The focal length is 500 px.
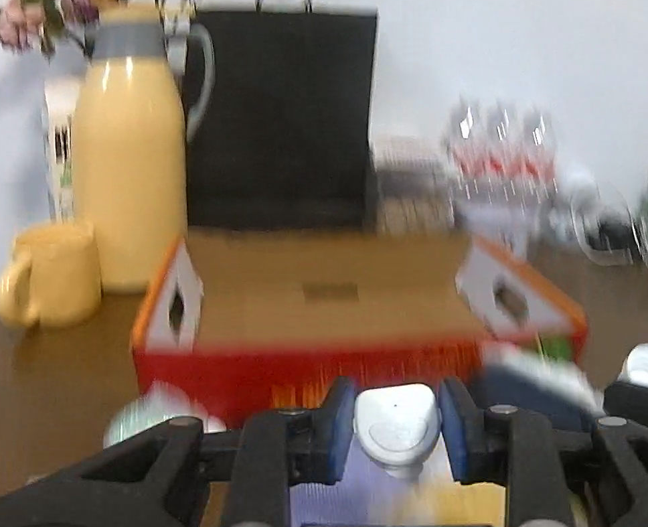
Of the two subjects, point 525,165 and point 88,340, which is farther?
point 525,165

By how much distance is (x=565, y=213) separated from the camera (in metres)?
0.76

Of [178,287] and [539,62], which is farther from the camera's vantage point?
[539,62]

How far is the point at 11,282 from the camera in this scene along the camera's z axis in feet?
1.30

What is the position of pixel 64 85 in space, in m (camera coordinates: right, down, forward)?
(-0.344, -0.226, 0.558)

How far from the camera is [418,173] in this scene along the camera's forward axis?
0.63 meters

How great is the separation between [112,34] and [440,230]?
1.603 ft

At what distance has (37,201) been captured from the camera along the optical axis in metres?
0.76

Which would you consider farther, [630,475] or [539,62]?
[539,62]

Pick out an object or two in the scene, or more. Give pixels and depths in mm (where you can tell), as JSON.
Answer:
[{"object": "open red cardboard box", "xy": [329, 335]}, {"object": "yellow mug", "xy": [51, 274], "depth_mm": 440}, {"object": "small white plastic case", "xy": [397, 426], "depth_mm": 122}, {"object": "yellow thermos", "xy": [128, 167], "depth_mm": 498}, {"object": "black paper bag", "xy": [282, 120], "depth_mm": 635}]

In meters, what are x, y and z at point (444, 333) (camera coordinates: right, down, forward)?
(0.117, 0.068, 0.474)

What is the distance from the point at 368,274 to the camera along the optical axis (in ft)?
1.79

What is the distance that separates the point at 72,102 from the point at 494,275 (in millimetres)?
541

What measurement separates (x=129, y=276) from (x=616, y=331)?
0.54m

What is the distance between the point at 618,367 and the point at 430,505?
328mm

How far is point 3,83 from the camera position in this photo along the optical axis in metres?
0.68

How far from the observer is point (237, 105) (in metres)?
0.63

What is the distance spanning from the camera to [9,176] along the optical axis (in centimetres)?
74.0
